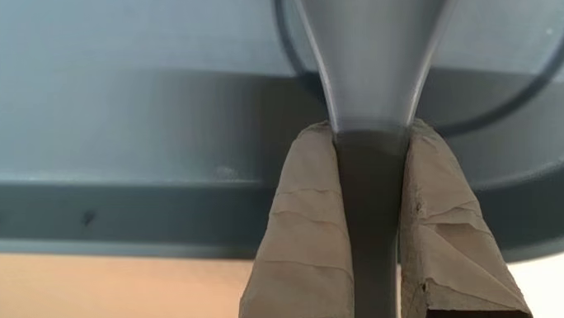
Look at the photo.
Q1. Find the depth of pixel (305, 46). Tell me briefly.
A1. That's 132 millimeters.

Q2. From the camera, how far is the grey spoon @ (376, 13)? Tell me briefly.
A2. Roughly 102 millimeters from the viewpoint.

Q3. Find the depth of pixel (118, 177). Tell me briefly.
A3. Maybe 161 millimeters.

